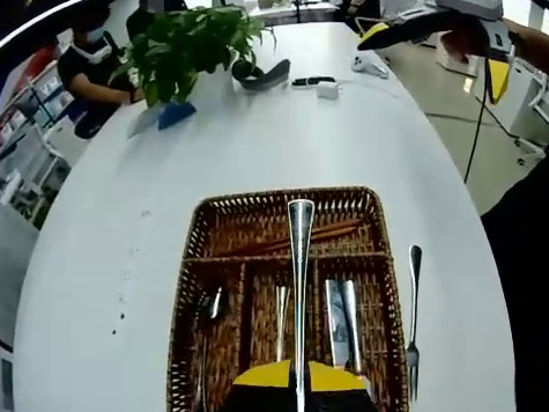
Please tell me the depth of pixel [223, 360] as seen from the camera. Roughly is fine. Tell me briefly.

The distance from the camera to pixel [223, 360] is 25 cm.

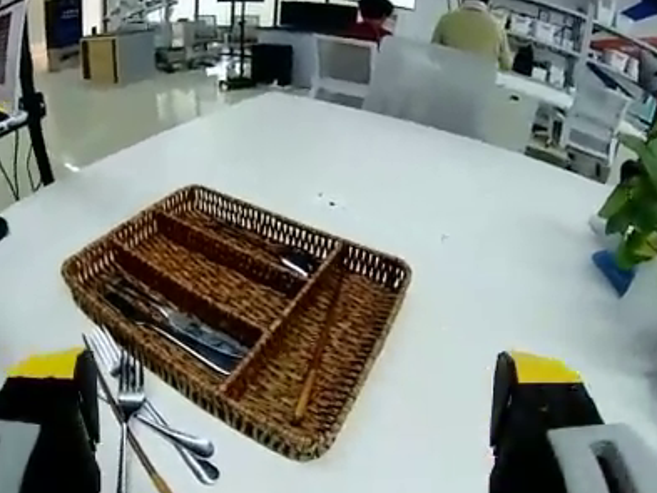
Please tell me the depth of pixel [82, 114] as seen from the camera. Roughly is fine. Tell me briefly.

The distance from the camera to pixel [82, 114] is 305 cm.

